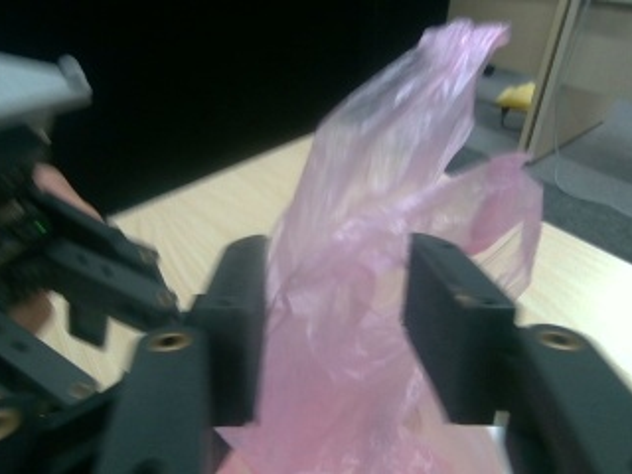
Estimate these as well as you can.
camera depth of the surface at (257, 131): 104.8 cm
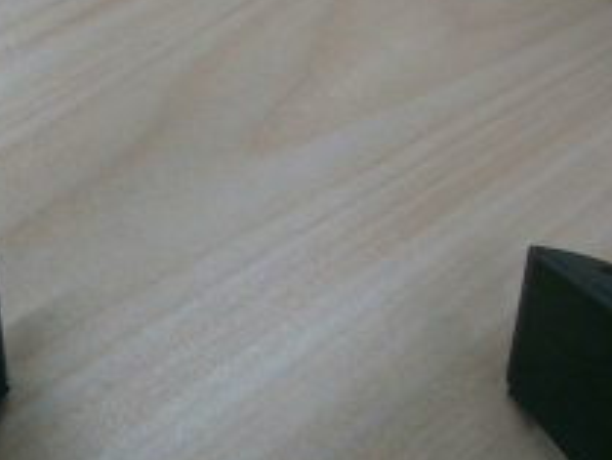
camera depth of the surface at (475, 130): 13.6 cm
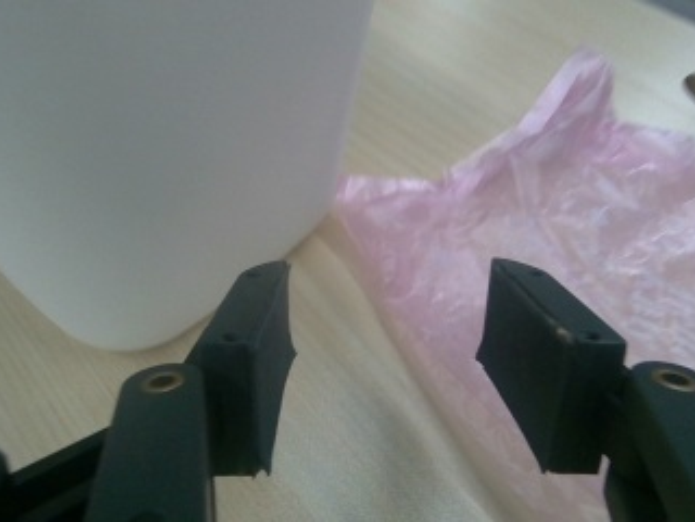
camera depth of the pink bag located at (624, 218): 20.6 cm
